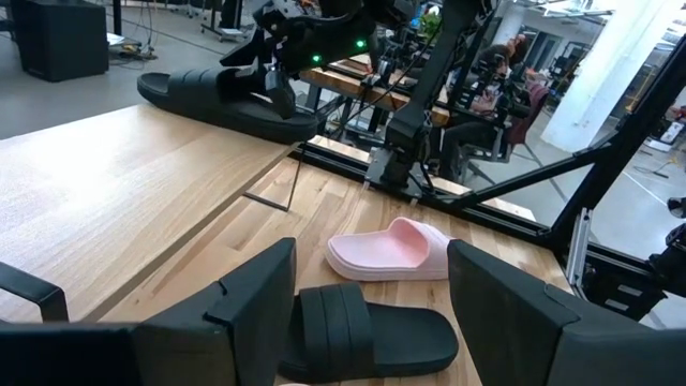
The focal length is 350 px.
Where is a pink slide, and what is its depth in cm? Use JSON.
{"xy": [397, 253], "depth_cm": 53.2}
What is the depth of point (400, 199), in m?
0.75
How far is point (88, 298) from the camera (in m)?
0.20
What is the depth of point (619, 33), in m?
3.59
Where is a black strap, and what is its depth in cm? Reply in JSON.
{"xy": [337, 323], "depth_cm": 34.8}
